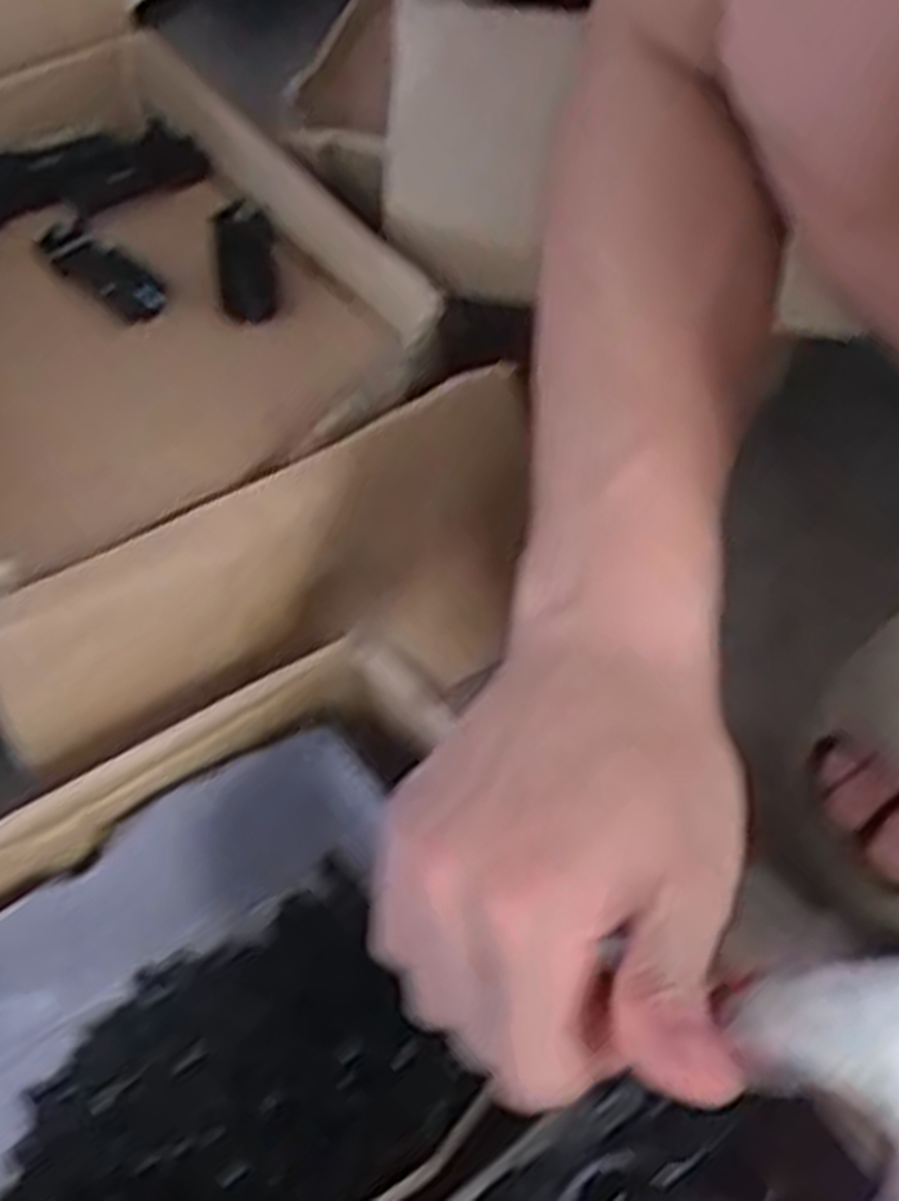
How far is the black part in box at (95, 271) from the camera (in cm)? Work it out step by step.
Endpoints: (46, 230), (160, 314)
Real size ~ 7.7 cm
Size in pixels = sqrt((160 - 46)**2 + (314 - 230)**2) = 142 px
Focal length ~ 1320 px
Depth = focal length * real size / size in pixels = 1320 * 7.7 / 142 = 71.6 cm
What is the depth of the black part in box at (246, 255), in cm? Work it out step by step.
Endpoints: (241, 200), (251, 324)
Real size ~ 6.7 cm
Size in pixels = sqrt((251 - 241)**2 + (324 - 200)**2) = 124 px
Depth = focal length * real size / size in pixels = 1320 * 6.7 / 124 = 71.3 cm
